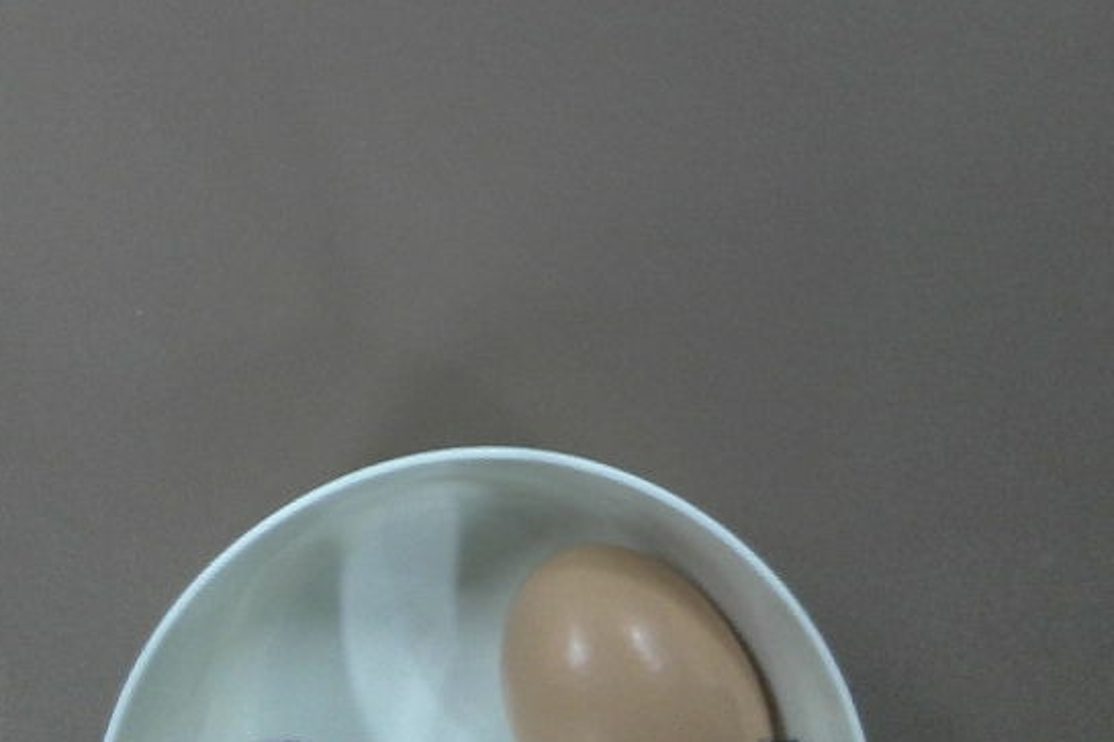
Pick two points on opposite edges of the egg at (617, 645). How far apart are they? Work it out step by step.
Real size ~ 4.1 cm
Opposite edges: (503, 645), (740, 645)
Size in pixels = 740 - 503 = 237 px
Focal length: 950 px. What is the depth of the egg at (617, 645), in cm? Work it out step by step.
Depth = focal length * real size / size in pixels = 950 * 4.1 / 237 = 16.4 cm
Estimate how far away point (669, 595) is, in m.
0.164
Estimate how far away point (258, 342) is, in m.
0.198
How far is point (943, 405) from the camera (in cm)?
20.4
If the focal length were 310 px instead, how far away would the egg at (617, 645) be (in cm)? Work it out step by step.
Depth = focal length * real size / size in pixels = 310 * 4.1 / 237 = 5.4 cm
